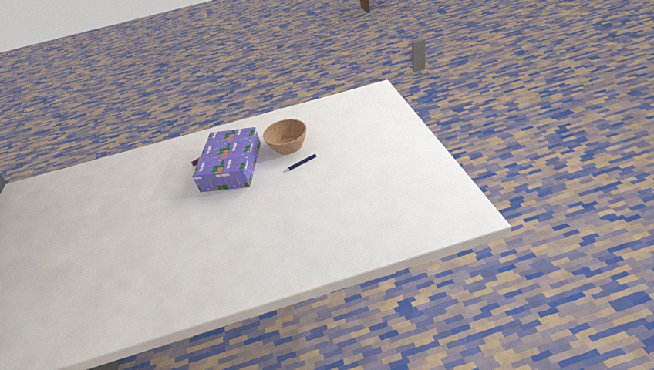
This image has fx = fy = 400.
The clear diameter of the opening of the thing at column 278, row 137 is 11.3 centimetres.
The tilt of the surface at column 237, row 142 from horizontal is 0°.
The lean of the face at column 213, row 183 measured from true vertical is 0°.
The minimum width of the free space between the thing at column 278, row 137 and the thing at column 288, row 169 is 4.4 centimetres.
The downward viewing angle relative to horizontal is 41°.
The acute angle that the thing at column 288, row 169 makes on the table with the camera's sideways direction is 32°.
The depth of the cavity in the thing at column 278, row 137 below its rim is 4.8 centimetres.
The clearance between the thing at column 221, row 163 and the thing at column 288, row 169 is 8.4 centimetres.
